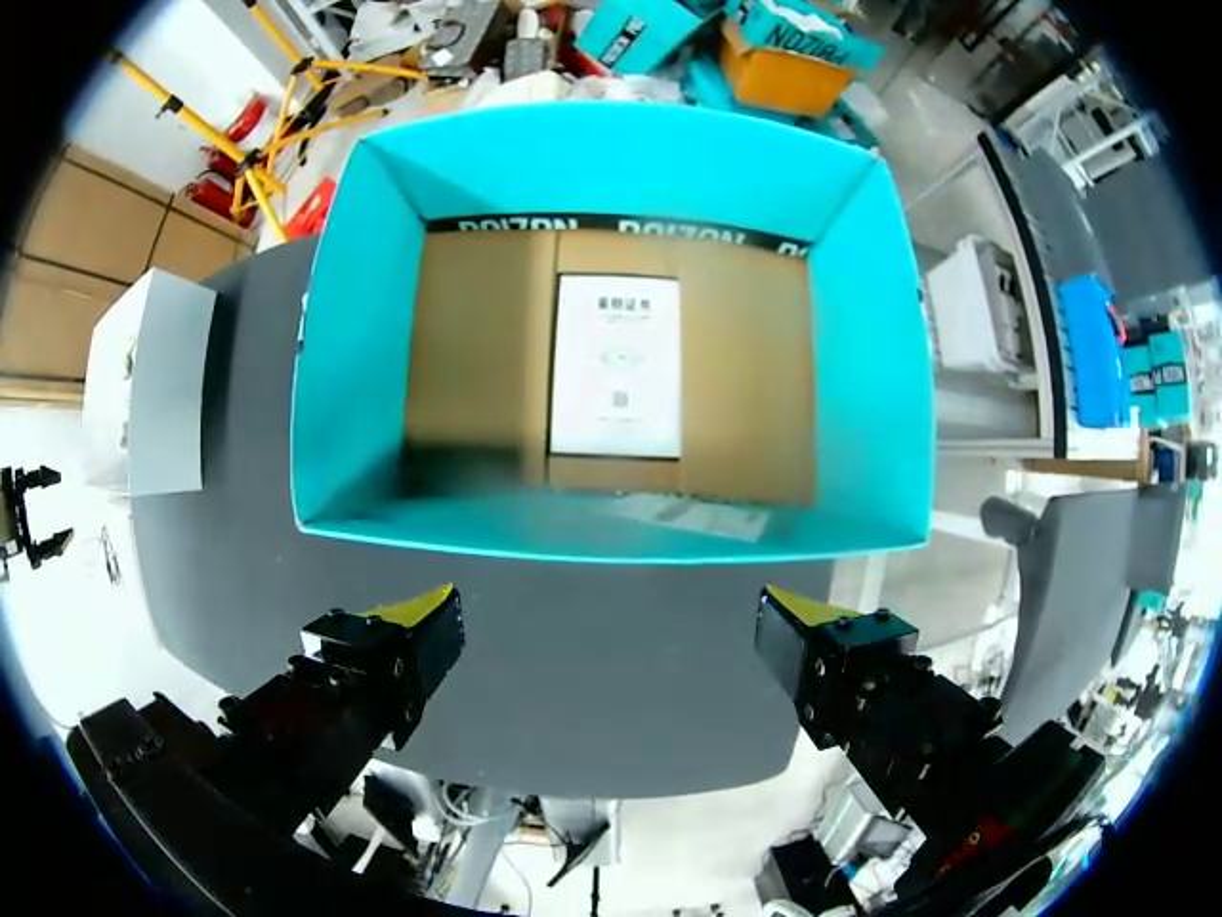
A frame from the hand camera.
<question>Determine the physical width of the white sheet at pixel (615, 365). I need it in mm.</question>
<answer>About 112 mm, judging by the image.</answer>
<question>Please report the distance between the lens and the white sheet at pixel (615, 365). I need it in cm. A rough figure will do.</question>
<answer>The camera is 35 cm from the white sheet at pixel (615, 365).</answer>
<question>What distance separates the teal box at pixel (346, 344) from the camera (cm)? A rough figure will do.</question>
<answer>I'd say 24 cm.</answer>
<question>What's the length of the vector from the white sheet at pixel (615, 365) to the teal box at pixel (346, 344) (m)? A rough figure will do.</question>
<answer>About 0.22 m, straight-line.</answer>
